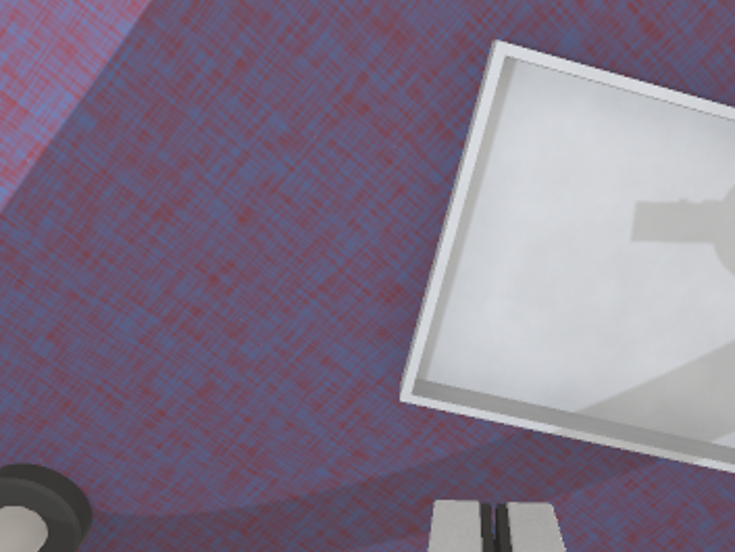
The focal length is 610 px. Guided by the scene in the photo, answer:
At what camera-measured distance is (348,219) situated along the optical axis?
0.417 meters

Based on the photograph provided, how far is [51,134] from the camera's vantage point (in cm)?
41.8

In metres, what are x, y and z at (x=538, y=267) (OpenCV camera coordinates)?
(0.119, -0.006, 0.411)

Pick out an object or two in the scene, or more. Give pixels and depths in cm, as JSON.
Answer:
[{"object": "tray", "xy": [663, 269], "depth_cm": 40.2}]

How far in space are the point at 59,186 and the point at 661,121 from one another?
39.3 centimetres

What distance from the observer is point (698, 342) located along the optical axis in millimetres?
418

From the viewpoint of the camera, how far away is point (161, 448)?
1.623 feet

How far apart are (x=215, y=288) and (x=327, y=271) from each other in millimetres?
80

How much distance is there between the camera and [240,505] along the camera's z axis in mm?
507

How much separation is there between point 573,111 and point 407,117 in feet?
0.348

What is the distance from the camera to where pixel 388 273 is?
42.7 cm

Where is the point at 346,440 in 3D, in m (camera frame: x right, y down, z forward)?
(-0.015, 0.127, 0.477)

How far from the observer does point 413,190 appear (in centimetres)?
40.5

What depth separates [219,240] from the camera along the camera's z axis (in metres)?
0.431
